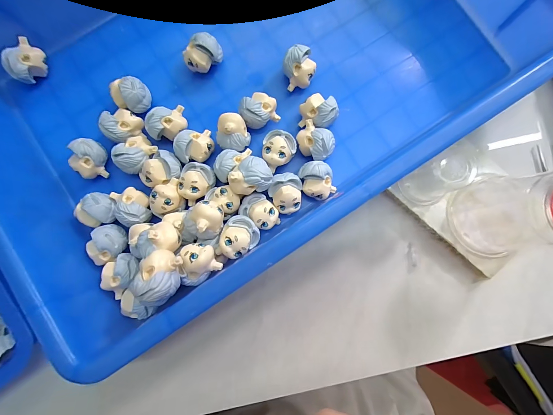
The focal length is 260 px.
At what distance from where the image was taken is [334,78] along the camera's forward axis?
0.674 ft

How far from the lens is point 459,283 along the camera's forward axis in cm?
19.7

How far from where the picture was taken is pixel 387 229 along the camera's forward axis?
20.2 cm

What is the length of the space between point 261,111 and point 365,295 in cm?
15.5

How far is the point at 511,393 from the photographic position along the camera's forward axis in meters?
0.356

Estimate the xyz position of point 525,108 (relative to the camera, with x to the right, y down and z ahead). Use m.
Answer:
(0.196, -0.078, 0.208)

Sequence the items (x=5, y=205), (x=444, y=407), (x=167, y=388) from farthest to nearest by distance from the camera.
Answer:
1. (x=444, y=407)
2. (x=167, y=388)
3. (x=5, y=205)

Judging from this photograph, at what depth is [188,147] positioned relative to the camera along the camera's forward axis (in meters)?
0.186

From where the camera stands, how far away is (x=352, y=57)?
8.19 inches

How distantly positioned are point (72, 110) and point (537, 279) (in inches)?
14.94

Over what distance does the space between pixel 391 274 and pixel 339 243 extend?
0.147ft

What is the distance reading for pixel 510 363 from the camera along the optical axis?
375 millimetres

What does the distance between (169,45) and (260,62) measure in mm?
75

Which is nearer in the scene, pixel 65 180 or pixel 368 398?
pixel 65 180

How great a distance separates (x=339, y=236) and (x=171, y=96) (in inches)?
6.72

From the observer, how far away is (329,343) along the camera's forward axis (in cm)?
19.7

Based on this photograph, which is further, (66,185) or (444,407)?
(444,407)

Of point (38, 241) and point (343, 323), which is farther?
point (343, 323)

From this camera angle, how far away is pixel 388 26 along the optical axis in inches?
8.32

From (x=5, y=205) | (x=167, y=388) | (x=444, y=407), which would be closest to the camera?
(x=5, y=205)

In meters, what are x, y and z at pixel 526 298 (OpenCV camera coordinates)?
(0.187, 0.068, 0.198)

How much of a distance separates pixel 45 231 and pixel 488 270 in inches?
11.86

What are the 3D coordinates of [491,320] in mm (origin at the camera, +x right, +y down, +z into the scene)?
(158, 84, 195)
